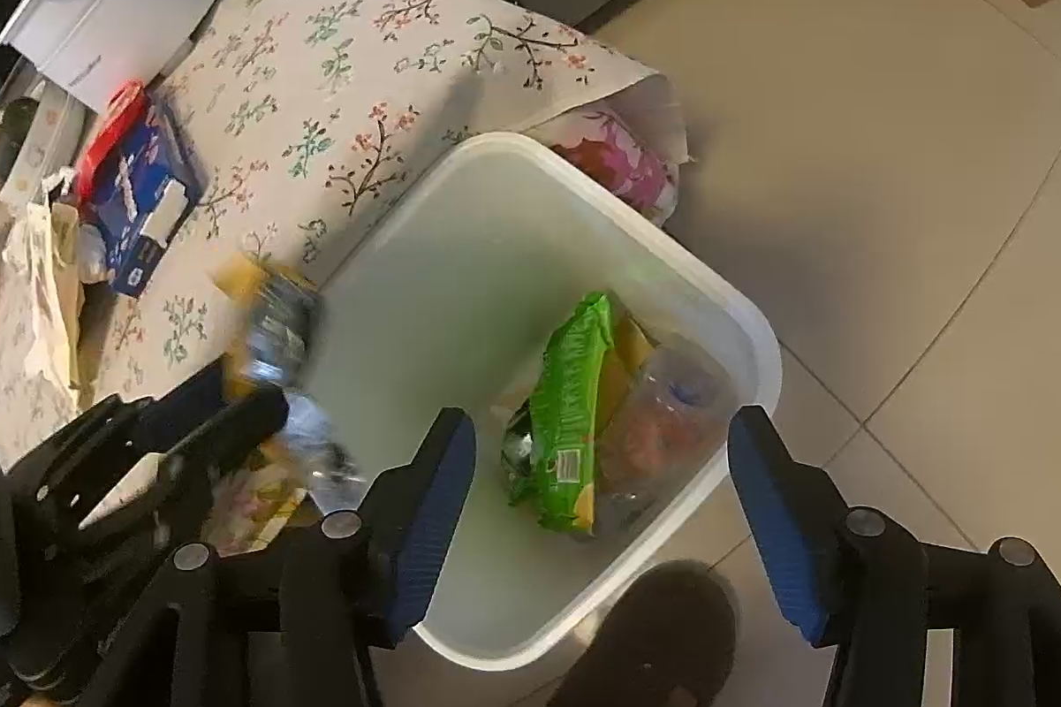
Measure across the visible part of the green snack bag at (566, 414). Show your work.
Physical size ~ 17.8 cm
Opposite edges: (554, 529), (578, 304)
Apparent size = sqrt((578 - 554)**2 + (529 - 304)**2) = 226 px
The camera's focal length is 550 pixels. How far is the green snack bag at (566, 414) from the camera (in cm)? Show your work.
Depth = focal length * physical size / apparent size = 550 * 17.8 / 226 = 43.3 cm
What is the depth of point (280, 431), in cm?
17.4
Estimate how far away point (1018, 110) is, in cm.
50.2
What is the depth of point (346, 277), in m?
0.28
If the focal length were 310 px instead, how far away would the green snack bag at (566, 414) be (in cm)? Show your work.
Depth = focal length * physical size / apparent size = 310 * 17.8 / 226 = 24.4 cm
